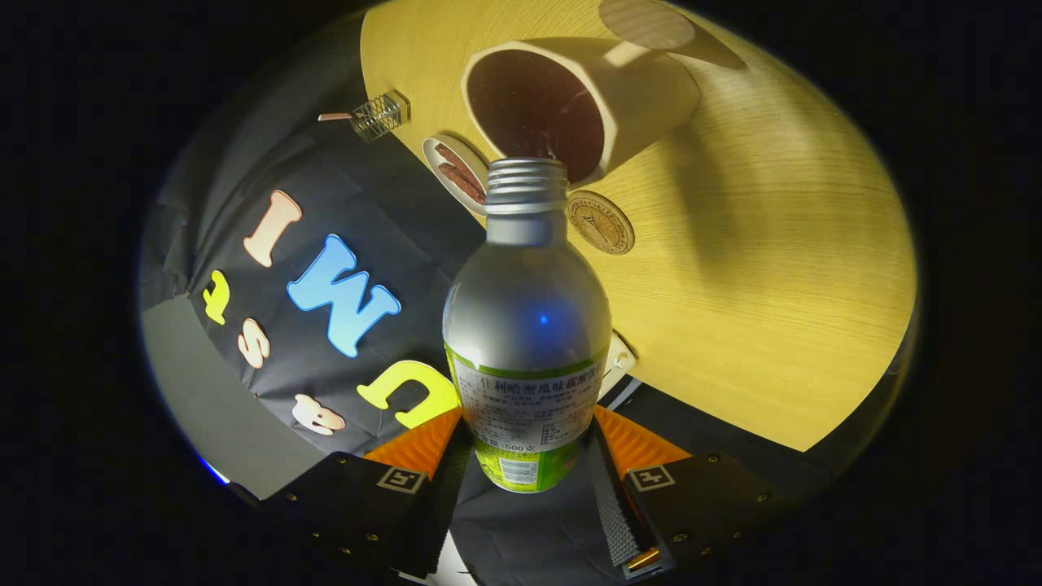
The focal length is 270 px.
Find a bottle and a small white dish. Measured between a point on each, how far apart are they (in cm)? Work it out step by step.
Bottle: at (526, 320), depth ≈ 7.7 cm
Small white dish: at (457, 147), depth ≈ 33.5 cm
Offset in the image plane ≈ 30.3 cm
Depth offset = 33.5 - 7.7 = 25.8 cm
Total distance = √(offset in the image plane² + depth offset²) = √(30.3² + 25.8²) = 39.8 cm
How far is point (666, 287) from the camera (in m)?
0.324
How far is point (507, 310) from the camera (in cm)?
7.8
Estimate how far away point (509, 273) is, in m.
0.081
